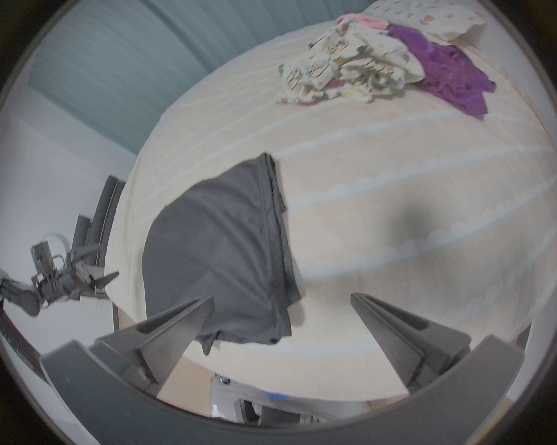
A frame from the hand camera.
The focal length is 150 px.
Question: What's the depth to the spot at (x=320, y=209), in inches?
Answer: It's roughly 6 in from the lens.

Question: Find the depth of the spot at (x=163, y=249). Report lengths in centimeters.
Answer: It's about 23 cm away.

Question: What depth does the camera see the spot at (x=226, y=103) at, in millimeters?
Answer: Its depth is about 349 mm.

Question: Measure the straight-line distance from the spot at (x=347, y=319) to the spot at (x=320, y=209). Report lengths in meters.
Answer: 0.11 m or so.

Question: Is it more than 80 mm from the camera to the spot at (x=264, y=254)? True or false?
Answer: true

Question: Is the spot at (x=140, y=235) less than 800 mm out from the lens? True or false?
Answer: true

